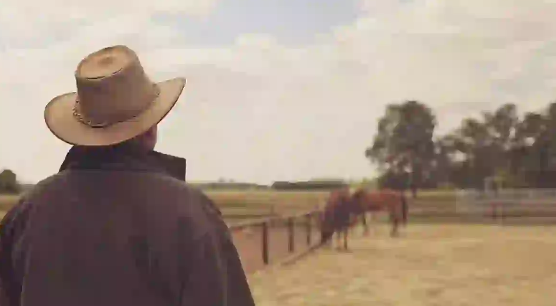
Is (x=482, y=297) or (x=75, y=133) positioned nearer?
(x=75, y=133)

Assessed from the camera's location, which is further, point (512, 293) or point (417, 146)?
point (417, 146)

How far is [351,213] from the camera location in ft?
45.3

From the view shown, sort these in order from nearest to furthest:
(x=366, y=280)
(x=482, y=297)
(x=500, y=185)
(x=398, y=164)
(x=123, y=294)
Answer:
1. (x=123, y=294)
2. (x=482, y=297)
3. (x=366, y=280)
4. (x=500, y=185)
5. (x=398, y=164)

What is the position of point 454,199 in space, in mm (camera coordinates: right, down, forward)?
(7393, 1939, 29007)

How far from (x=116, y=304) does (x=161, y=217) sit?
178 millimetres

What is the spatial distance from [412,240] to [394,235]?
5.12 feet

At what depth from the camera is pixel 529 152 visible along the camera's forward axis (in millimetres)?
34129

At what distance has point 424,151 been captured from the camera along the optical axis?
43253 millimetres

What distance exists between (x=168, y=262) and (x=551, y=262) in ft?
29.0

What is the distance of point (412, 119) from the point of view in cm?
4422

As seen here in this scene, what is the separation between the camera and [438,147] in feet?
141

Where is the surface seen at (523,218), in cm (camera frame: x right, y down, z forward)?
(717, 192, 2021)

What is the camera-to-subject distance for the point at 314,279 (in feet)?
25.1

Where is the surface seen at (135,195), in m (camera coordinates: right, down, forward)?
(-0.26, 0.08, 1.29)

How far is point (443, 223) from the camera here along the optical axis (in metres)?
20.0

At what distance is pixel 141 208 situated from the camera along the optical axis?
4.18 ft

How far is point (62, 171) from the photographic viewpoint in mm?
1421

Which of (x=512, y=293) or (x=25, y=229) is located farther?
(x=512, y=293)

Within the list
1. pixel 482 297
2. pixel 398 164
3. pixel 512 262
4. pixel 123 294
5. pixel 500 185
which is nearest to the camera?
pixel 123 294

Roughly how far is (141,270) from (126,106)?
34 centimetres

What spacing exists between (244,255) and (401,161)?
3479 centimetres

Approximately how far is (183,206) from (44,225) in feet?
0.93
